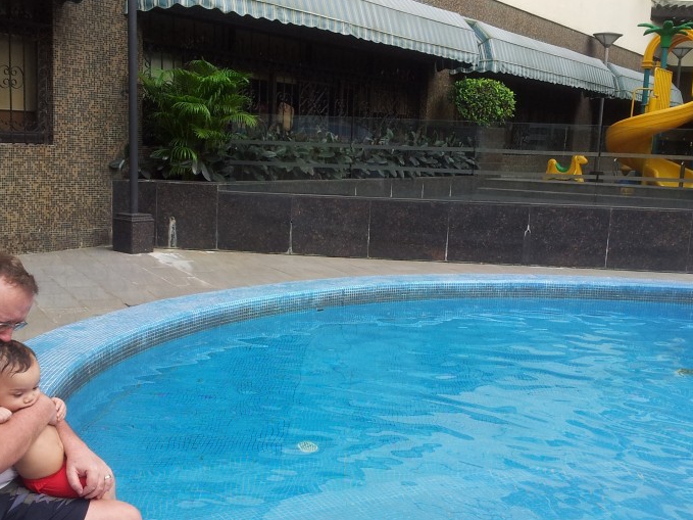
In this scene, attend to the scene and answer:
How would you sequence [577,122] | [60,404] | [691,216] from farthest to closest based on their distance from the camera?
[577,122], [691,216], [60,404]

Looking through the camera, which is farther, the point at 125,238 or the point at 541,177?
the point at 541,177

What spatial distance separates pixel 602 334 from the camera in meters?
8.48

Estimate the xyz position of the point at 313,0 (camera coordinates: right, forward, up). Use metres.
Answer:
(-0.46, 11.97, 3.57)

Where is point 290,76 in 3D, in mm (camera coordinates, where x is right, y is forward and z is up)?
(-916, 13938, 2962)

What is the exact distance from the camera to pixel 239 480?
178 inches

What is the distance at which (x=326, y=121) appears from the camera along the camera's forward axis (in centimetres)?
1189

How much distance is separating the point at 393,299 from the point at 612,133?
16.8ft

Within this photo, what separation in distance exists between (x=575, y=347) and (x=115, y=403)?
4.35m

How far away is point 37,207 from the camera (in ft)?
31.8

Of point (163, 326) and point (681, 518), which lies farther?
point (163, 326)

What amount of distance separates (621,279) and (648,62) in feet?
25.7

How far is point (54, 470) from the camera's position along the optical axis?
2580mm

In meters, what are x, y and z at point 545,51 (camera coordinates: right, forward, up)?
(4.26, 18.88, 4.46)

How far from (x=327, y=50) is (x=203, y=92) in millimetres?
4554

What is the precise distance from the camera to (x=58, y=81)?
980 centimetres

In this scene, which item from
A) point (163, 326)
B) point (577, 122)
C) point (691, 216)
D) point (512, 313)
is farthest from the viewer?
point (577, 122)

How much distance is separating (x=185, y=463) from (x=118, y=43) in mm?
7252

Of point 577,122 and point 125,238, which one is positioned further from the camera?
point 577,122

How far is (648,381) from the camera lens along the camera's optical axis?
6.91 m

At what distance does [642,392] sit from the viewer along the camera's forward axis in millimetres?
6609

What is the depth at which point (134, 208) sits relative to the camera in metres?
9.87

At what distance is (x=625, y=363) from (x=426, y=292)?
2396mm
